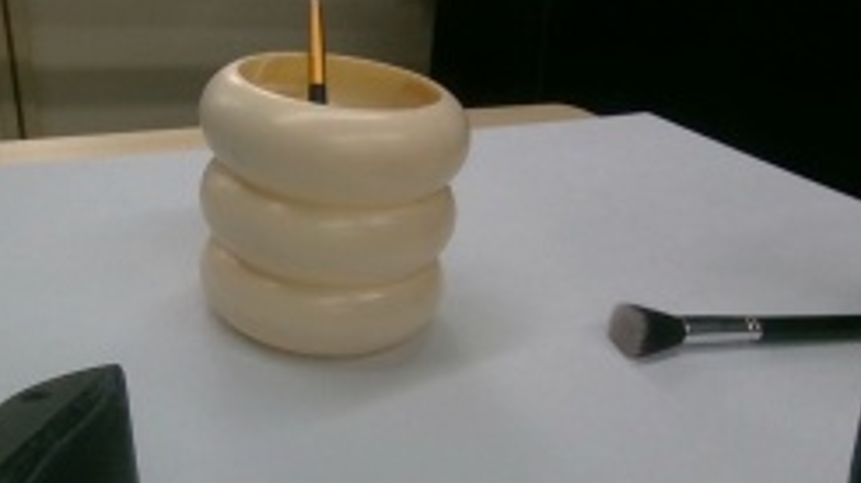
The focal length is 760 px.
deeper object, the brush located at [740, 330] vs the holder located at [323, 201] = the brush
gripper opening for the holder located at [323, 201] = 9.4cm
